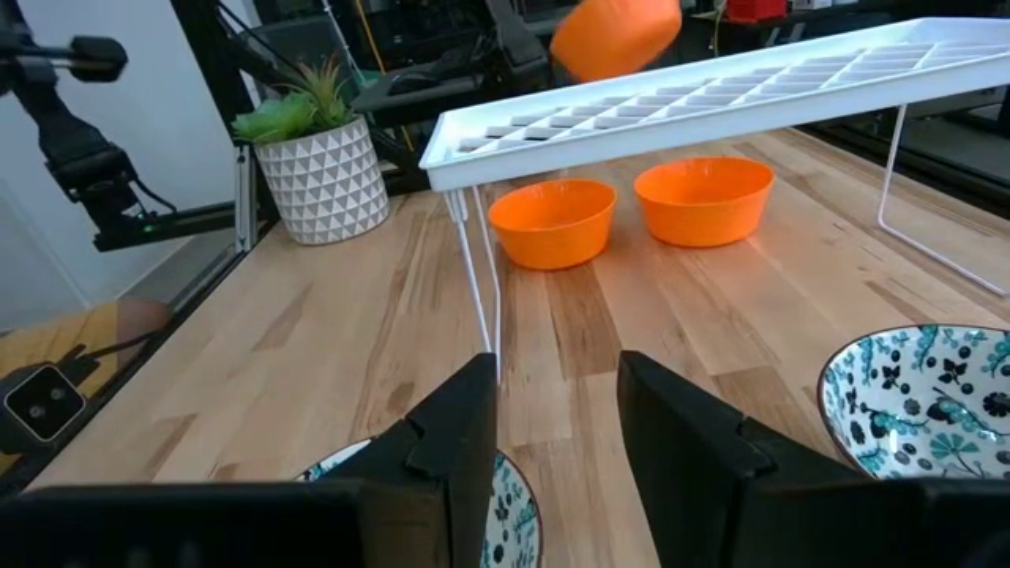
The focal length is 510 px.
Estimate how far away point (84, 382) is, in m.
0.40
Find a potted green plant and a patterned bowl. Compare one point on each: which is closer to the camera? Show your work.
Potted green plant: at (306, 133), depth: about 59.1 cm
Patterned bowl: at (912, 387), depth: about 23.3 cm
Compare the depths: 23.3 < 59.1
Answer: patterned bowl
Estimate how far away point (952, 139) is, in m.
2.65
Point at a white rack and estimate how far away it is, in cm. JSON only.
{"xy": [565, 134], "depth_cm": 26.9}
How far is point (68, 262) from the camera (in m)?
2.29
